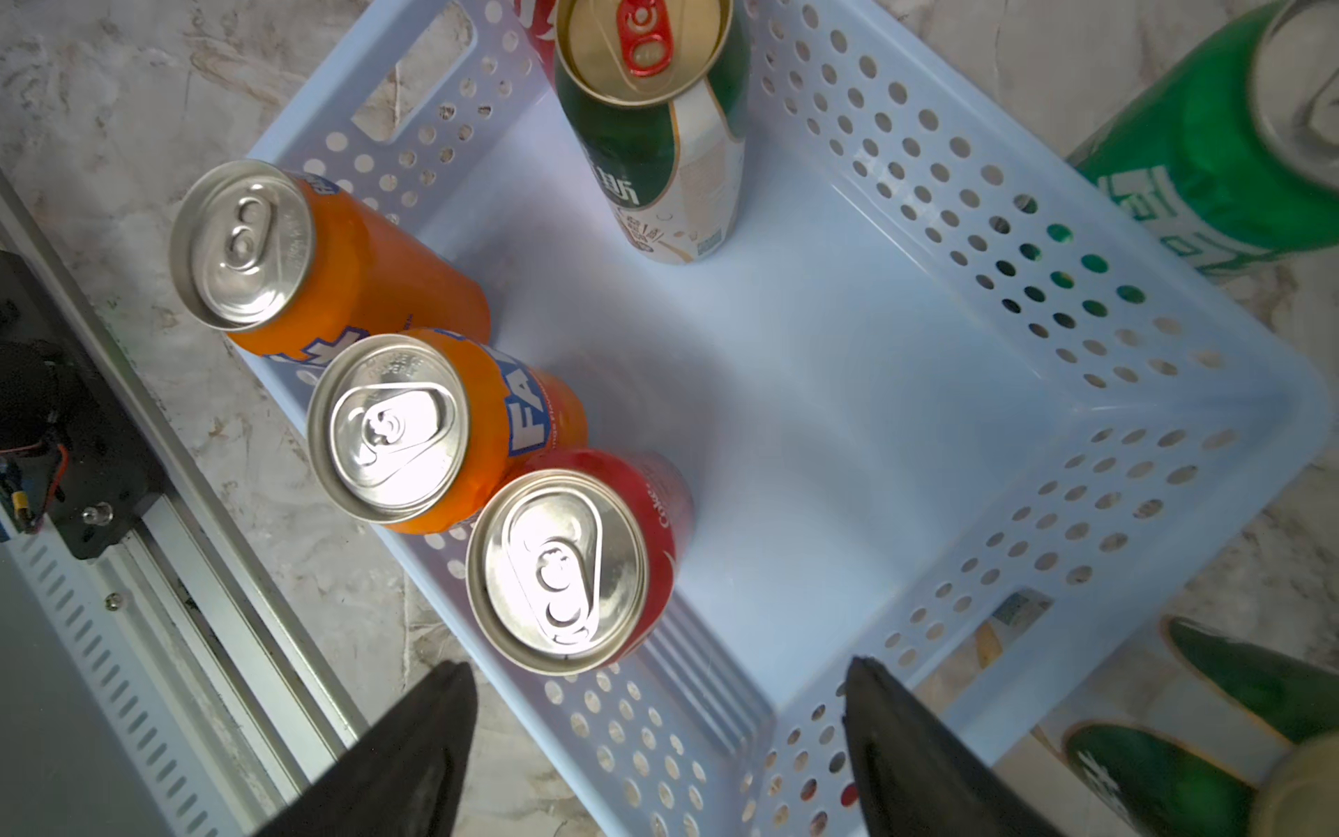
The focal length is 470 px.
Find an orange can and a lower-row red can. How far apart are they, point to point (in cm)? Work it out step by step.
Orange can: pixel (295, 268), depth ≈ 15.4 cm
Lower-row red can: pixel (583, 530), depth ≈ 13.7 cm
Difference in the image plane ≈ 12.4 cm
Depth difference = 15.4 - 13.7 = 1.7 cm
Total distance = √(difference in the image plane² + depth difference²) = √(12.4² + 1.7²) = 12.5 cm
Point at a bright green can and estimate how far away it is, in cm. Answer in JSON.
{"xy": [1215, 158], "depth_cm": 12.7}
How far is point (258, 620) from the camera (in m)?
0.281
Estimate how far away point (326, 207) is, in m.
0.159
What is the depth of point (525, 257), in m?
0.263
